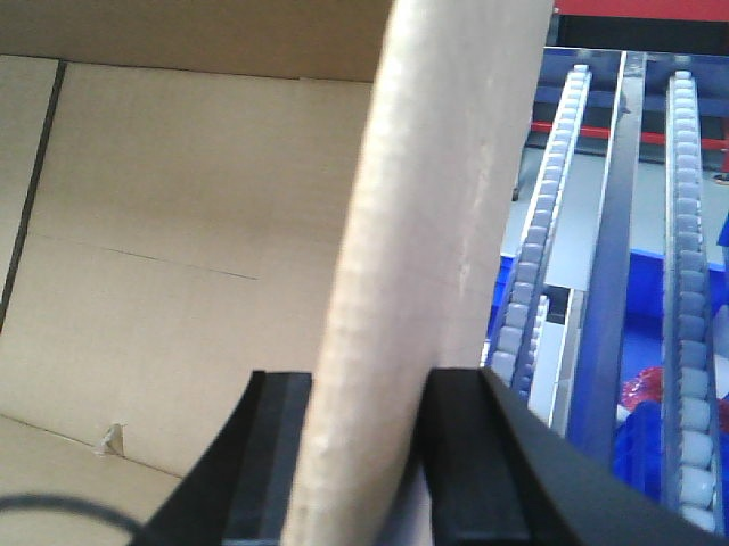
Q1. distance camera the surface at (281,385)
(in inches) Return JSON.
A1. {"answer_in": 4.2}

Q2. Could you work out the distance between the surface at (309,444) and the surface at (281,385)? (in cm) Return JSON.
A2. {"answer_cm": 3.4}

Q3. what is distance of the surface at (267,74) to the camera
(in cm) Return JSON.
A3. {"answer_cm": 36.8}

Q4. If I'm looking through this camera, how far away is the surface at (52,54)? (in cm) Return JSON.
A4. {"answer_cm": 41.8}

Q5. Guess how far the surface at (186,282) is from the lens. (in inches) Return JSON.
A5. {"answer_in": 14.6}

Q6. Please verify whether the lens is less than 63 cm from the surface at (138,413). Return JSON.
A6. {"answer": true}

